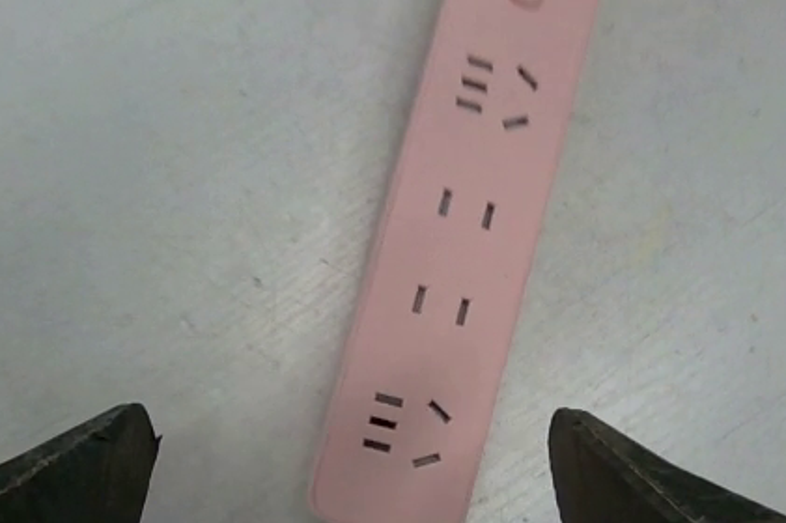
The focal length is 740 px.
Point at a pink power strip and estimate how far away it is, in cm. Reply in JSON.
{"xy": [473, 206], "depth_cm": 20.6}
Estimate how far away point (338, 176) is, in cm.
22.8
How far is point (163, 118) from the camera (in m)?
0.223
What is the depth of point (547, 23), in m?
0.211
